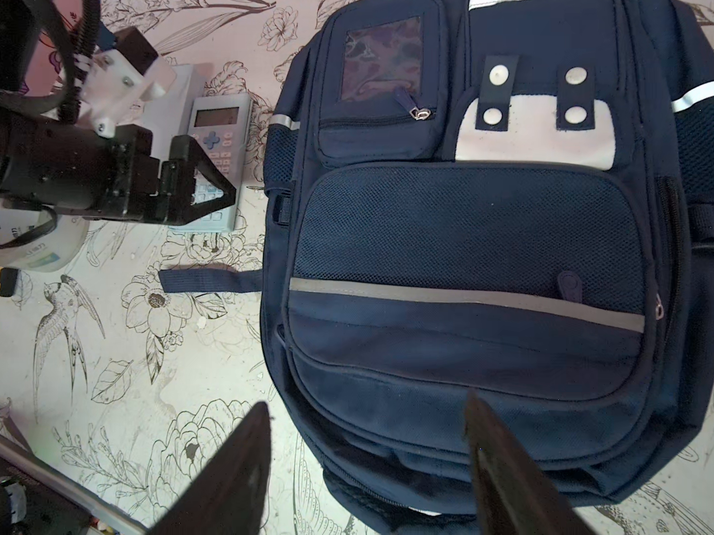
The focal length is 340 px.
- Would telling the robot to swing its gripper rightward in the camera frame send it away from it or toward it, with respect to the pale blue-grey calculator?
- Away from it
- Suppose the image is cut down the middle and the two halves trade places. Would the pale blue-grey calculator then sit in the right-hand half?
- Yes
